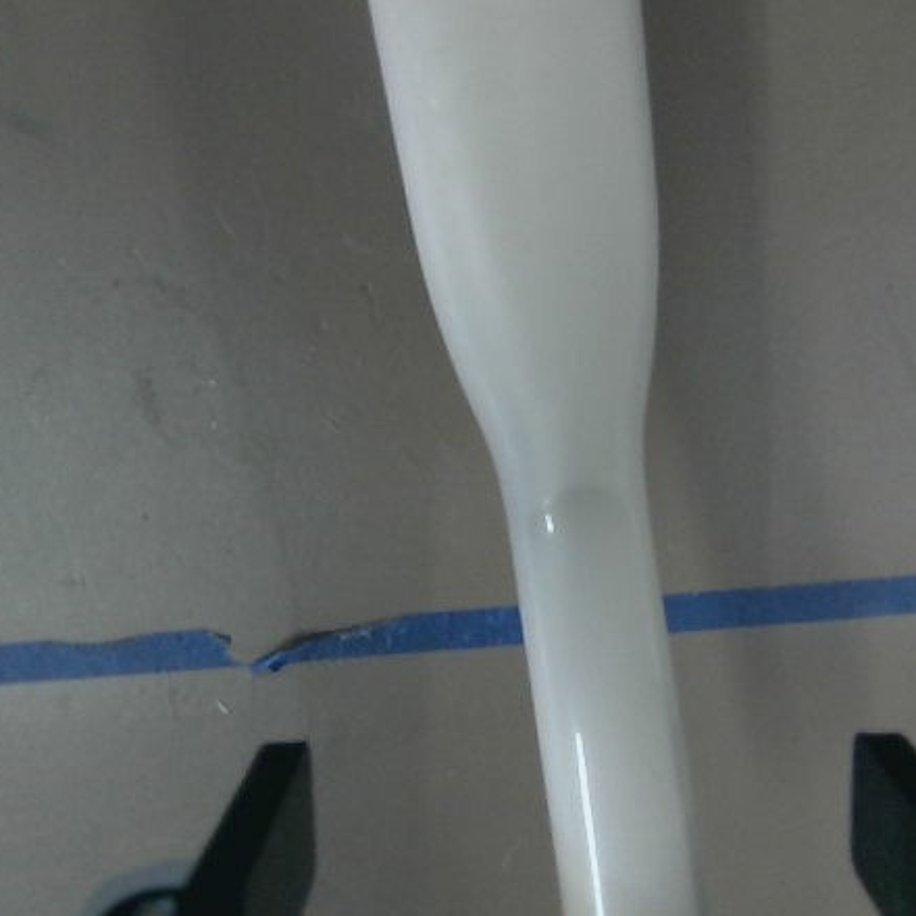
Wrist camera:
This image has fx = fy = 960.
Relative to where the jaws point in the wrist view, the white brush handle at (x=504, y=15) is 118 mm up.
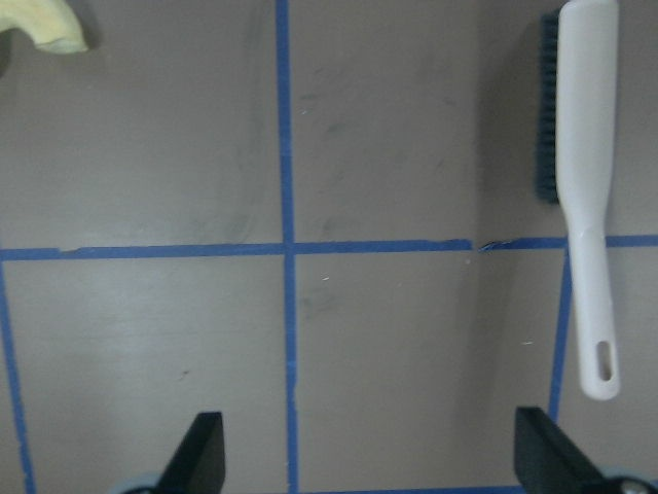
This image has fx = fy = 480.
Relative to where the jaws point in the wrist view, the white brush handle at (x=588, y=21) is 195 mm up.
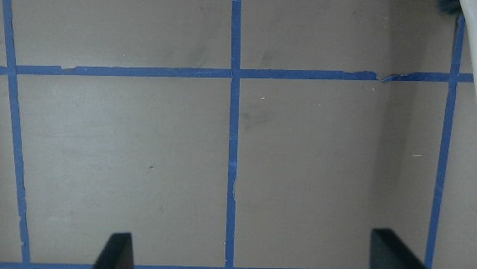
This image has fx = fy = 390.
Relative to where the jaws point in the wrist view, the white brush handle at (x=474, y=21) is 110 mm up.
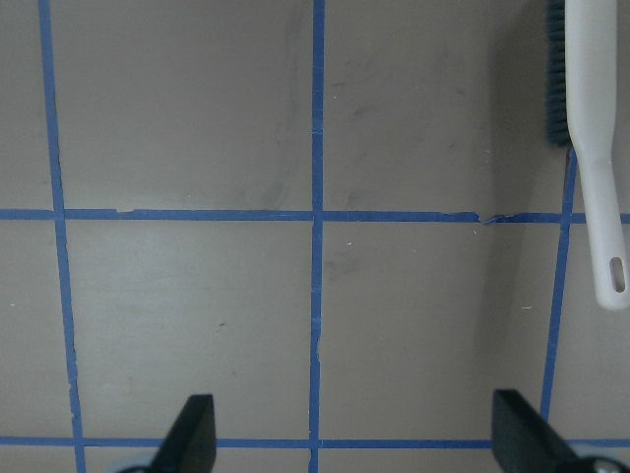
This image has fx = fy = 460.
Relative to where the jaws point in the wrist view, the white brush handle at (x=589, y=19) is 211 mm up.
